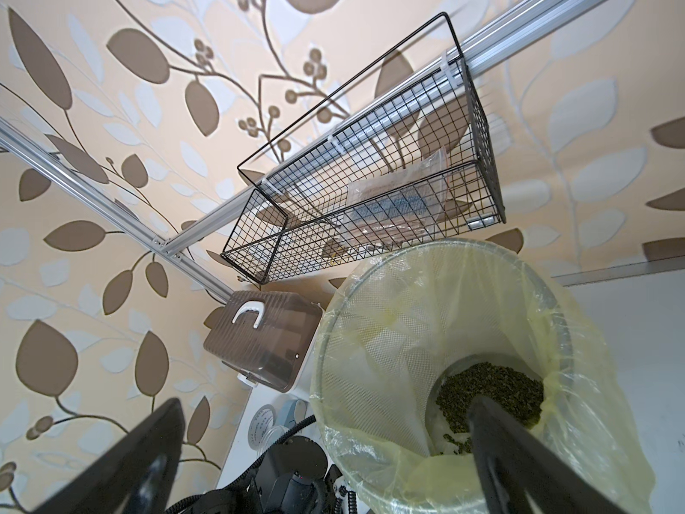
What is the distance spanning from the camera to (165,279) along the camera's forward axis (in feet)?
2.726

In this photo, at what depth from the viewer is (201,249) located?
0.793m

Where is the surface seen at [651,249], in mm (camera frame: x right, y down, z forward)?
(462, -11, 463)

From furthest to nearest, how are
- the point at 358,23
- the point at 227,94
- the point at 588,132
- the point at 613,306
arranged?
the point at 613,306, the point at 227,94, the point at 588,132, the point at 358,23

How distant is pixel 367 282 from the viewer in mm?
426

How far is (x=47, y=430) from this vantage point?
58.2 cm

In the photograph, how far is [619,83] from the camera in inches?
12.85

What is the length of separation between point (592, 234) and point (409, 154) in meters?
0.308

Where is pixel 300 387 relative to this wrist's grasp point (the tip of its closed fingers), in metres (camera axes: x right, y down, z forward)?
(-0.085, 0.211, 0.521)

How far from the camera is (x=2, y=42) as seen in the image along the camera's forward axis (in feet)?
1.481

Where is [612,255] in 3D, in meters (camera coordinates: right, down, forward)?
(0.430, -0.002, 0.490)

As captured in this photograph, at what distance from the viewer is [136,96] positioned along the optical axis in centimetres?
47.0

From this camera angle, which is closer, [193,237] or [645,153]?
[645,153]

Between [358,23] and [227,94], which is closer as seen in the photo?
[358,23]

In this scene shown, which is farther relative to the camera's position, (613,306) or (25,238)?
(25,238)

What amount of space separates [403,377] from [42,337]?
2.560 feet

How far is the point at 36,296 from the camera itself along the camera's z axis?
1.991ft

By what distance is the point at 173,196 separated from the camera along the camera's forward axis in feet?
2.121

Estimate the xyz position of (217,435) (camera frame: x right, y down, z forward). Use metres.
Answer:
(-0.382, 0.505, 0.858)

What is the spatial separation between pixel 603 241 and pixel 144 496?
612 millimetres

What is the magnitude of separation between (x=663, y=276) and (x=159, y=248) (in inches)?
42.13

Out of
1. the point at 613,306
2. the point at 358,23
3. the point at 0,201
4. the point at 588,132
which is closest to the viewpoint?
the point at 358,23

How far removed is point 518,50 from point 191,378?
0.984m

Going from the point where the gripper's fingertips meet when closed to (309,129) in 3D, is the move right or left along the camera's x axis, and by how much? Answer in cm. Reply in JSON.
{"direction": "left", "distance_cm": 4.6}

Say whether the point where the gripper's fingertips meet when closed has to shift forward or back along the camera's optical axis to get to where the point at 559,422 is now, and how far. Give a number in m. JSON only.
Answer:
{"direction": "forward", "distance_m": 0.116}

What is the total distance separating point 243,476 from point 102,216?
746 mm

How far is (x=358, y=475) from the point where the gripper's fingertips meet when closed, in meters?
0.223
